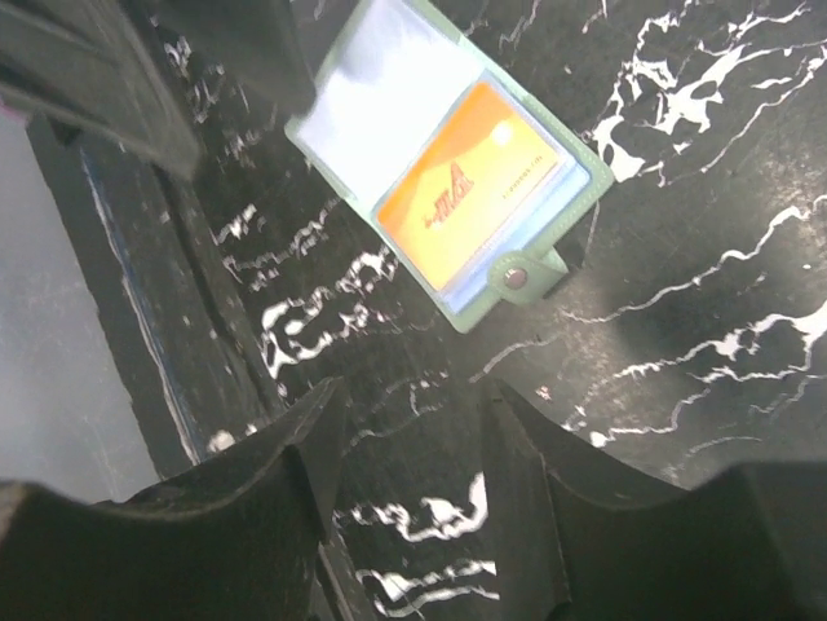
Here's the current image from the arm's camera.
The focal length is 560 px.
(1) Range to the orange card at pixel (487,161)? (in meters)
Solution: 0.257 m
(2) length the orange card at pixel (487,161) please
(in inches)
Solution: 3.3 in
